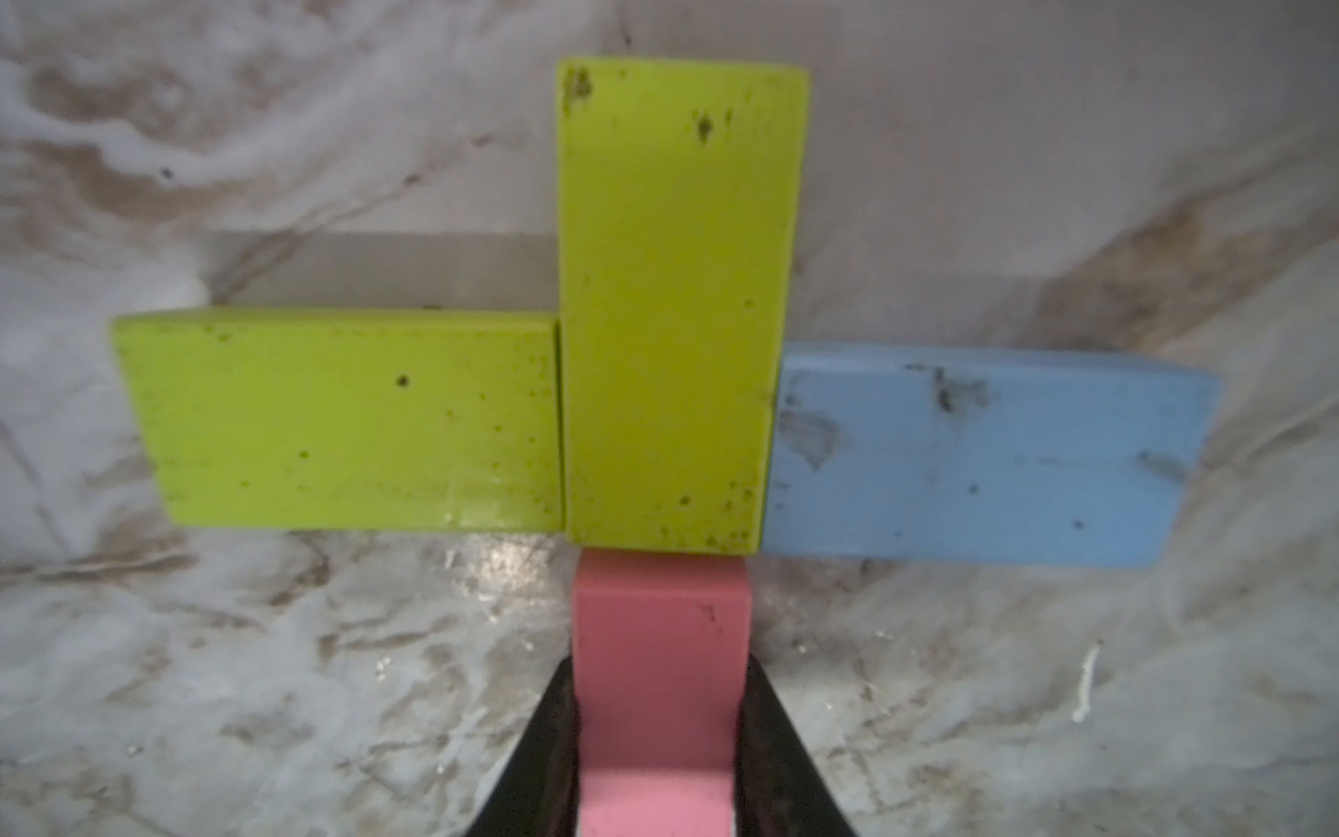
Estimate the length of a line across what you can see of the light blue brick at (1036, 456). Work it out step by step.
Real span ≈ 6.0 cm
Edge pixels: (773, 447), (1195, 463)
Span in pixels = √((1195 − 773)² + (463 − 447)²) = 422 px
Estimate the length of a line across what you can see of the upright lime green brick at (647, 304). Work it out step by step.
Real span ≈ 2.9 cm
Edge pixels: (559, 300), (785, 311)
Span in pixels = √((785 − 559)² + (311 − 300)²) = 226 px
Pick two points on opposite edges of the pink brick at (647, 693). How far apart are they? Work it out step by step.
Real span ≈ 2.7 cm
Edge pixels: (574, 693), (744, 693)
Span in pixels = 744 − 574 = 170 px
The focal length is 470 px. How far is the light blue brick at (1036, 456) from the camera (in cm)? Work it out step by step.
Distance = focal length × real span / span in pixels = 470 × 6.0 / 422 = 6.7 cm
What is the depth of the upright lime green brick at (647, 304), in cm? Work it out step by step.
Distance = focal length × real span / span in pixels = 470 × 2.9 / 226 = 6.0 cm
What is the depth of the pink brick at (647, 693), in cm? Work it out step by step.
Distance = focal length × real span / span in pixels = 470 × 2.7 / 170 = 7.5 cm
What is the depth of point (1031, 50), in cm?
6.4
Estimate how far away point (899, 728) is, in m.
0.100
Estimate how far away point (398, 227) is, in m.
0.072
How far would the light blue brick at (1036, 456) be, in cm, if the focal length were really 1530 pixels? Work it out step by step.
Distance = focal length × real span / span in pixels = 1530 × 6.0 / 422 = 21.8 cm
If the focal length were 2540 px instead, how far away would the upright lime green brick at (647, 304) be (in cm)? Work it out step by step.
Distance = focal length × real span / span in pixels = 2540 × 2.9 / 226 = 32.6 cm
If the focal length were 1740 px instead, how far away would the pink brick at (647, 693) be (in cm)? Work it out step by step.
Distance = focal length × real span / span in pixels = 1740 × 2.7 / 170 = 27.6 cm
